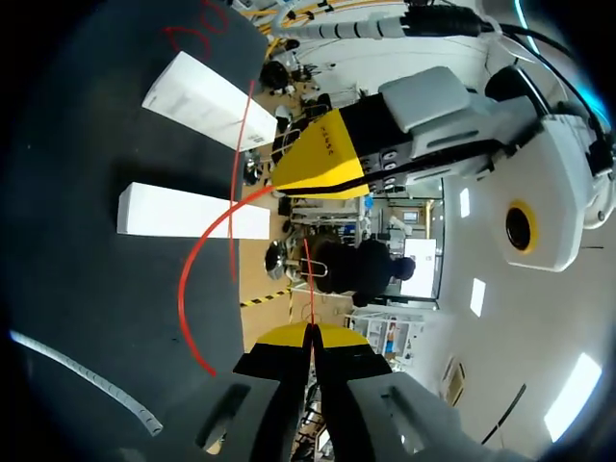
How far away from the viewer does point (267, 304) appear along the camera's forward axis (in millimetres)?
1780

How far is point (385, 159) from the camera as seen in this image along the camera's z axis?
7.4cm

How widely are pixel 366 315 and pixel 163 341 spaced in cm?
465.6

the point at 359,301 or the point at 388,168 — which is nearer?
the point at 388,168

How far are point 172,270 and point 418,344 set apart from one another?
4.89 m

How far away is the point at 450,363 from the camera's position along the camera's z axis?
283.6 cm

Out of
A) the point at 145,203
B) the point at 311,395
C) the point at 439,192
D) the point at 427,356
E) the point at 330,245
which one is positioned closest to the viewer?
the point at 145,203

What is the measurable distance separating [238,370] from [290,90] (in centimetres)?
236.5

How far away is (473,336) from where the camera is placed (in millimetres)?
2314

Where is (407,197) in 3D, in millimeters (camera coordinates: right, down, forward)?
(2688, -1079, 5277)

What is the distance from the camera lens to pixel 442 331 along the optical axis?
3496 millimetres

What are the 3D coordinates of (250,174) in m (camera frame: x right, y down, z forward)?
(-0.508, -0.496, 1.546)

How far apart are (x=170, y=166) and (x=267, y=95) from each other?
1831 millimetres

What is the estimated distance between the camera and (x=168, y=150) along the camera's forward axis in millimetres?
282

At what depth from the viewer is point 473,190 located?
3.12 meters

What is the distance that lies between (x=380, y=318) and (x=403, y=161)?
4635 mm

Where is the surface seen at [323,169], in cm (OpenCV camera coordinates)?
(0.4, -2.6, 7.9)

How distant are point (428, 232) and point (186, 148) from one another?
6001 mm

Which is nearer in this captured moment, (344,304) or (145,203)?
(145,203)

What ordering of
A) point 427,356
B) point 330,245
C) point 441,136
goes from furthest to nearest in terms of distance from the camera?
point 427,356 > point 330,245 > point 441,136

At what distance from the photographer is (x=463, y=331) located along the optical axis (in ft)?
9.12

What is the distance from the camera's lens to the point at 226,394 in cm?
4.0

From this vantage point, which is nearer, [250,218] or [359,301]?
[250,218]
